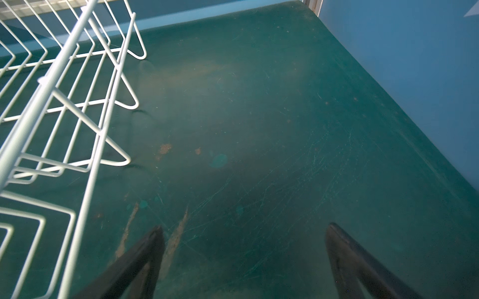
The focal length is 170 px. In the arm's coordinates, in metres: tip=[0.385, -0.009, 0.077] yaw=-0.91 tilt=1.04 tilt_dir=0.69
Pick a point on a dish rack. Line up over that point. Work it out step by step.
Dish rack: at (60, 64)
Going straight down, the gripper lands at: (242, 239)
Offset right in the picture ≈ -0.102 m
Offset up in the picture ≈ 0.078 m
Picture right, in the arm's axes = (cos(yaw), sin(yaw)) = (cos(-0.91), sin(-0.91)) = (0.614, -0.790)
Picture up, in the arm's axes = (-sin(yaw), cos(yaw)) = (0.790, 0.614)
Move = offset right × picture right + offset up × picture up = -0.102 × (0.614, -0.790) + 0.078 × (0.790, 0.614) = (-0.001, 0.128) m
Goal = tip + move = (0.385, -0.009) + (-0.001, 0.128) = (0.384, 0.119) m
Distance to move = √((-0.001)² + 0.128²) = 0.128 m
Lined up before the move (within 0.02 m)? 0.128 ≥ 0.02, so no
